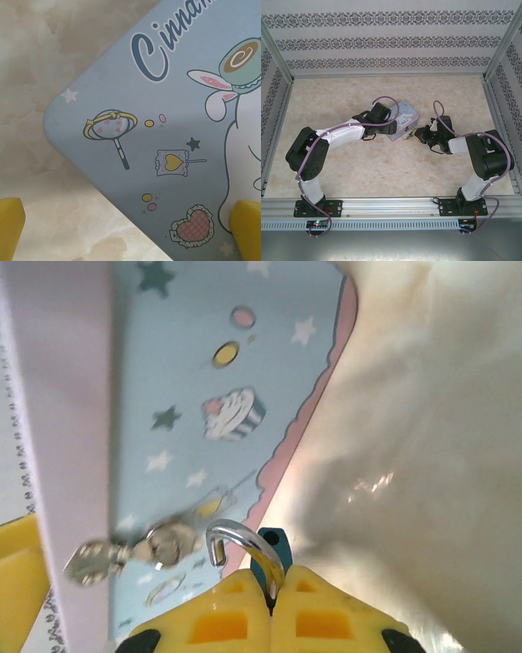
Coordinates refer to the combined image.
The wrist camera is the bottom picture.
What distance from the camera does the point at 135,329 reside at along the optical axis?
0.202 ft

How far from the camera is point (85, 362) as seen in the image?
61 mm

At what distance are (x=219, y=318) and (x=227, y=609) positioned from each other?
0.059 meters

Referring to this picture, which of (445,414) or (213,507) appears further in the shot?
(213,507)

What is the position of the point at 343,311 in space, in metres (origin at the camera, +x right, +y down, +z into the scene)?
(0.020, -0.036, 0.085)

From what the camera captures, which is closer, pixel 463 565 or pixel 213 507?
pixel 463 565

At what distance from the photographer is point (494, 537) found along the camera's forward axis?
2.69 inches

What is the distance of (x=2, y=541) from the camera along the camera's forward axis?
22.4cm

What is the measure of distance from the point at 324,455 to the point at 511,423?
0.052 m

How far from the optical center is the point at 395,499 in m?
0.087

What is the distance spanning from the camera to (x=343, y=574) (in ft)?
0.351

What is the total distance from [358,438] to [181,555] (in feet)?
0.222

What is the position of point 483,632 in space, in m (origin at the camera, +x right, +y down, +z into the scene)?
(0.048, 0.038, 0.072)

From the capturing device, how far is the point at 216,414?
0.283 feet

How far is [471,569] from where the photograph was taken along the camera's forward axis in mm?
73
